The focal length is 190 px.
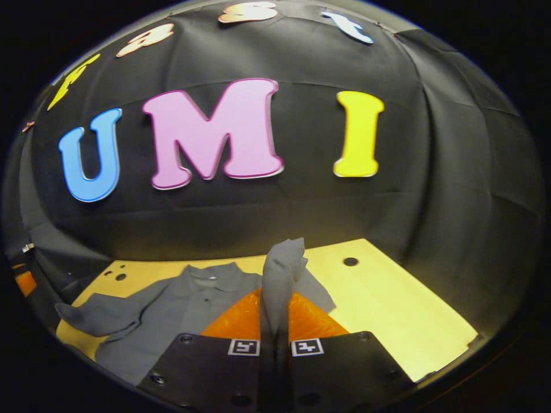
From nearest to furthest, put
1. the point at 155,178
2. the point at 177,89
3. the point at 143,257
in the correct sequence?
the point at 177,89 < the point at 155,178 < the point at 143,257

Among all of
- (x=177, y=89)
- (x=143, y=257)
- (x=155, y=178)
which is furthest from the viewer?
(x=143, y=257)

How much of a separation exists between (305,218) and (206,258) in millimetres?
323

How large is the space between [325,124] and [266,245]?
40.0cm

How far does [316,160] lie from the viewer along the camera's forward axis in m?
0.420

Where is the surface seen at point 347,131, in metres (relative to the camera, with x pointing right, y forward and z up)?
(0.180, 0.398, 0.213)

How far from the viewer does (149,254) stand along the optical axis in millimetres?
470

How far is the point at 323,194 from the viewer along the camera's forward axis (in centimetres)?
46.8

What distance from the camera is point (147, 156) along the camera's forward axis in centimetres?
33.6

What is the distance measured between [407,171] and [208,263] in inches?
27.84

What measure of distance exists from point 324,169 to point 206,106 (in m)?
0.321

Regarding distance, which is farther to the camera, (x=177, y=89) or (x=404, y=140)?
(x=404, y=140)

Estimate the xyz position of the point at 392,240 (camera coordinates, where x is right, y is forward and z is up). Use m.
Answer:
(0.457, 0.603, -0.147)

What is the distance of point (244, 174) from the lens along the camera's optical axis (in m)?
0.403

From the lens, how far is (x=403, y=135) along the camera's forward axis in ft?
1.386

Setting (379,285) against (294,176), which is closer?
(379,285)

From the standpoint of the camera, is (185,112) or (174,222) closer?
(185,112)

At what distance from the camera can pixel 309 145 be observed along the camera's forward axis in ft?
1.314

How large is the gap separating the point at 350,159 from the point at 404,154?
21.5 cm

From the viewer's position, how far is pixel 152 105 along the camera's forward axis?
284 mm

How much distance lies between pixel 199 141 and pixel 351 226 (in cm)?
49.9

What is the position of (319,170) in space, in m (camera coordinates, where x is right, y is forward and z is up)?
(0.108, 0.434, 0.100)

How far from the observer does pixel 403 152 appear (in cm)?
44.8
